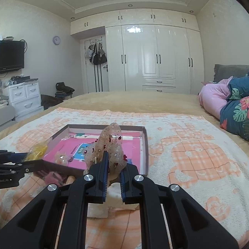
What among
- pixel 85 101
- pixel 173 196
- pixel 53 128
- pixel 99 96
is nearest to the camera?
pixel 173 196

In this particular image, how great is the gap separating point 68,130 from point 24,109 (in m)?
1.323

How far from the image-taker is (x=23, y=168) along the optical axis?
0.106 metres

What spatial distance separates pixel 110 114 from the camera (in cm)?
63.0

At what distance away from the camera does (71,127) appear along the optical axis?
43.7cm

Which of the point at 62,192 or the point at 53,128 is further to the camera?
the point at 53,128

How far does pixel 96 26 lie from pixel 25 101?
2.441 meters

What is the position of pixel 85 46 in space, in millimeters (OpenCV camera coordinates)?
(-1113, -2348, 2829)

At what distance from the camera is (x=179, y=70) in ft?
7.449

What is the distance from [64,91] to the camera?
2.183 m

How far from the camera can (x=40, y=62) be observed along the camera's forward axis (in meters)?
1.571

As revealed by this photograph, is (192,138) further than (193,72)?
No

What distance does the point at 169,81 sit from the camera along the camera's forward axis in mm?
2418

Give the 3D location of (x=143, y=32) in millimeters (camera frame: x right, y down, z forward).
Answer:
(500, -2087, 2073)

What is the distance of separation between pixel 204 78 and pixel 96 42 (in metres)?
3.040

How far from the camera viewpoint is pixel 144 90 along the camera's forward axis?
2.608 metres

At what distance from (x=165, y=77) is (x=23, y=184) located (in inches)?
110.20
